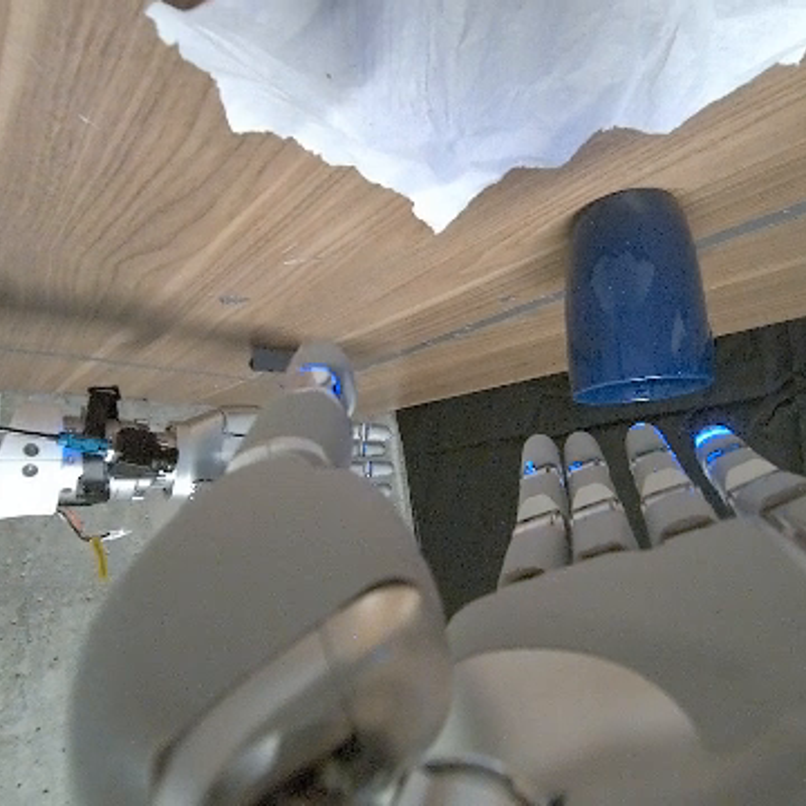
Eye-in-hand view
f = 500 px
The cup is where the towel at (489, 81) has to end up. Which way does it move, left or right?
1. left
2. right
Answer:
2
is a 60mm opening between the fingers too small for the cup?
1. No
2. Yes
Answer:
2
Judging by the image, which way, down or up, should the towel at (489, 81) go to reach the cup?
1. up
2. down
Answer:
2
